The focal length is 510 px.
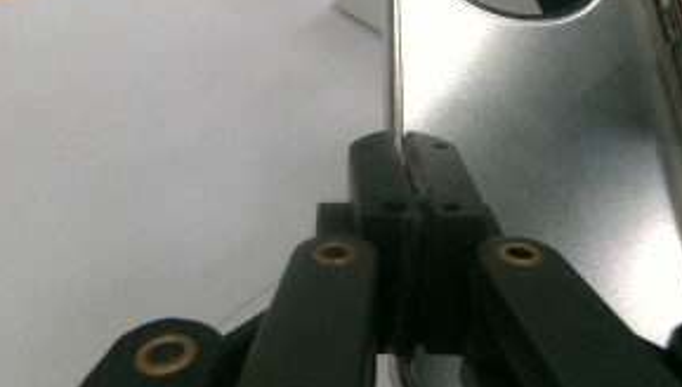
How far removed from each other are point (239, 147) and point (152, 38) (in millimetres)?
123

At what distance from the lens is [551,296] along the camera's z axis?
0.210ft

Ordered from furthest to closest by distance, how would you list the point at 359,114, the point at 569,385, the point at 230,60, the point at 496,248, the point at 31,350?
the point at 230,60 → the point at 359,114 → the point at 31,350 → the point at 496,248 → the point at 569,385

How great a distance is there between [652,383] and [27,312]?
0.724 feet

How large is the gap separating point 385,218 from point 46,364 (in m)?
0.167

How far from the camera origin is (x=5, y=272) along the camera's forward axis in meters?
0.215

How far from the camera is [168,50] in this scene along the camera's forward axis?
34.4cm

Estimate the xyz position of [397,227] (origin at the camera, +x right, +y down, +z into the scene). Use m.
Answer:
(0.010, 0.006, 0.085)

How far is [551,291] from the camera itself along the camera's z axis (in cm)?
6.5

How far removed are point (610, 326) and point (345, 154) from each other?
237 millimetres

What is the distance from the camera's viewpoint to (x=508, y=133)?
13.1 centimetres

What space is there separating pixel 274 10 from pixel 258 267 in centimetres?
24.3

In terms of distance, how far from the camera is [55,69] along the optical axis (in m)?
0.316

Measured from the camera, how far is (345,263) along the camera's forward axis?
7.5 cm

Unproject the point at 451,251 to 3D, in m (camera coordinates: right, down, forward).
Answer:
(0.018, 0.009, 0.081)

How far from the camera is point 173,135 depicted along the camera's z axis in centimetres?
28.6

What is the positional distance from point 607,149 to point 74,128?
26.1cm

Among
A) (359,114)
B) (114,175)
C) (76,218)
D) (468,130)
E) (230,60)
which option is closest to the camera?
(468,130)

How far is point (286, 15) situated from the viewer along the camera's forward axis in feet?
1.299

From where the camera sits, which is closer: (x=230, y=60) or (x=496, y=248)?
(x=496, y=248)

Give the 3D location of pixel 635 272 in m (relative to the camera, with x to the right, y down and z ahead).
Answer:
(0.073, 0.020, 0.122)

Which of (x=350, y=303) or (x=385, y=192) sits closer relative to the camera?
(x=350, y=303)

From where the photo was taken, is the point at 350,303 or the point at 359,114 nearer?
the point at 350,303
